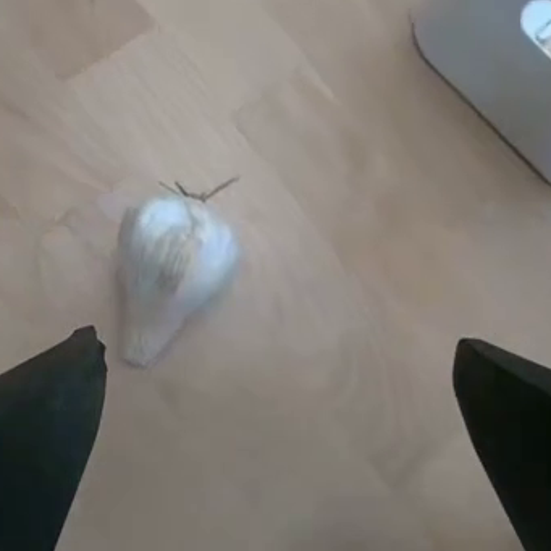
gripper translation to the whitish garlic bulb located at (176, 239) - 3.2 cm left, 0.2 cm up, 7.3 cm forward
